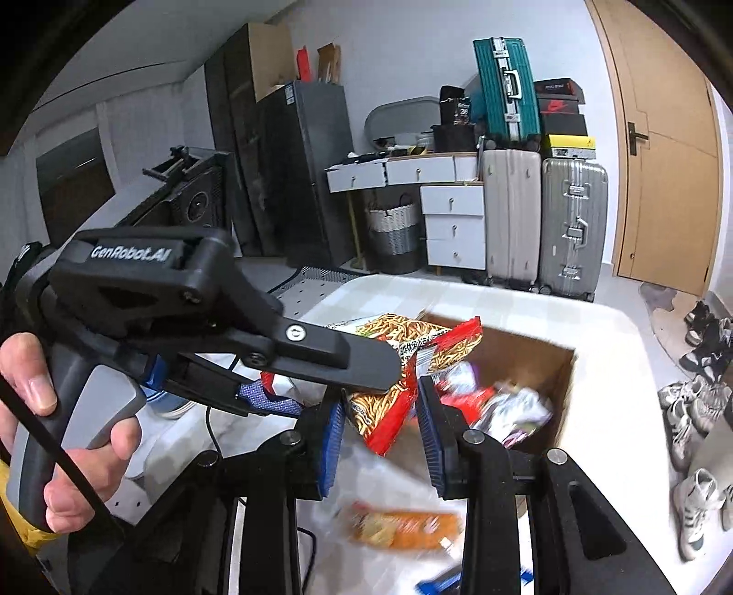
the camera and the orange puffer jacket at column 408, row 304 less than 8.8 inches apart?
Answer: No orange puffer jacket in this image
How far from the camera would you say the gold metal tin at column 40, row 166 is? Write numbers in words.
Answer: Not in frame
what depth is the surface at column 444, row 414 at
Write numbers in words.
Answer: Four inches
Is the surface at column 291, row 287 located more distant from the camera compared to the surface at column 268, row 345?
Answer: Yes
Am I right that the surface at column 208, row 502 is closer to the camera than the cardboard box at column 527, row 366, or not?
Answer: Yes
